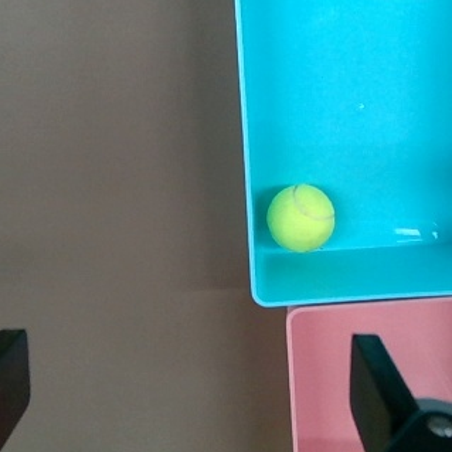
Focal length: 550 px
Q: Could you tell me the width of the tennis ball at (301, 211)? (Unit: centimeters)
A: 6.4 centimeters.
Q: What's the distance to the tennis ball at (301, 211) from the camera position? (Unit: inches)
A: 20.6 inches.
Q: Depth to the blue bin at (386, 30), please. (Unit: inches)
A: 21.5 inches.
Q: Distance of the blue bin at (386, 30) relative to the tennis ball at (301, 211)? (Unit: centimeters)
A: 20.0 centimeters.
